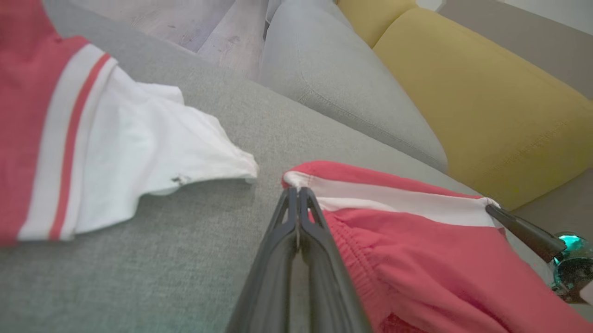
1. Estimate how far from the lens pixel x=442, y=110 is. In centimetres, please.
around 81.7 cm
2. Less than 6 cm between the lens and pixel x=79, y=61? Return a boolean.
false
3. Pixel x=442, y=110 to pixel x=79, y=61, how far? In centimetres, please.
around 97.5 cm
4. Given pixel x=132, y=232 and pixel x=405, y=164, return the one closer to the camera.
pixel x=132, y=232
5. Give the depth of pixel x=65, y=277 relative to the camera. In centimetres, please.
around 8.6 cm
